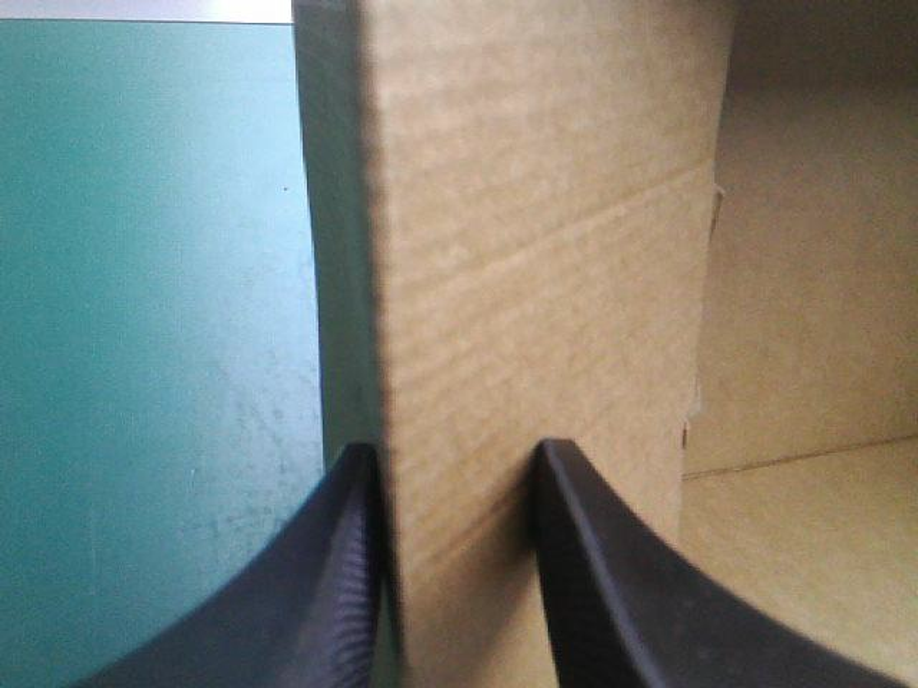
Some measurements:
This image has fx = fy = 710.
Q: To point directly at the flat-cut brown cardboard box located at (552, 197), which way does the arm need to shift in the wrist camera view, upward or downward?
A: up
